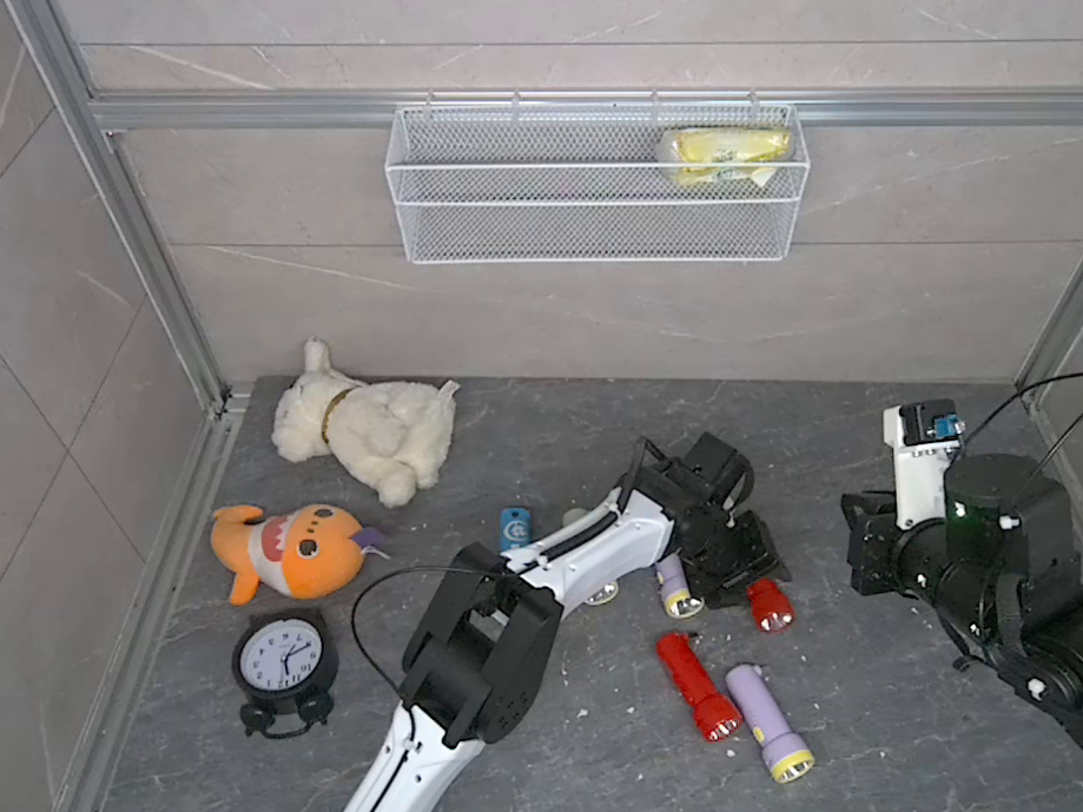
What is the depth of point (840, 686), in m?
0.946
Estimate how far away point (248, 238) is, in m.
1.083
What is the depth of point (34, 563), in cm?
87.3
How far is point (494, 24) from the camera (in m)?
0.889
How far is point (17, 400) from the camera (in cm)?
85.9
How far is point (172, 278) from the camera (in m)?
1.103
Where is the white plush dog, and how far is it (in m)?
(396, 436), 1.041 m
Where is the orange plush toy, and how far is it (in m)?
(302, 550), 0.953 m
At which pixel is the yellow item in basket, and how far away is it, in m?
(715, 152), 0.862 m
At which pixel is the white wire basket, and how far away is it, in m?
(661, 183), 0.910 m
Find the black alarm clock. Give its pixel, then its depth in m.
(285, 660), 0.936 m
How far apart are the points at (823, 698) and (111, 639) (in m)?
0.842
